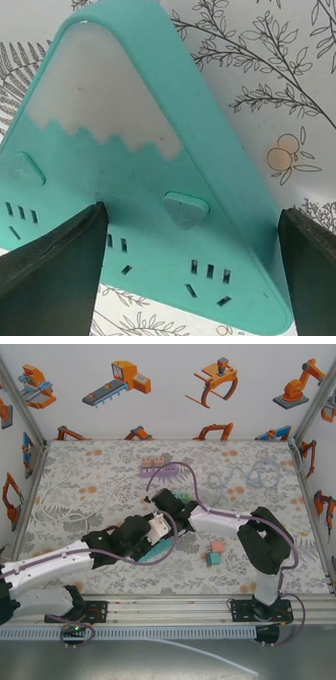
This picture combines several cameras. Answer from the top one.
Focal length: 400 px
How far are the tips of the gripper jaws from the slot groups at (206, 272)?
0.021 m

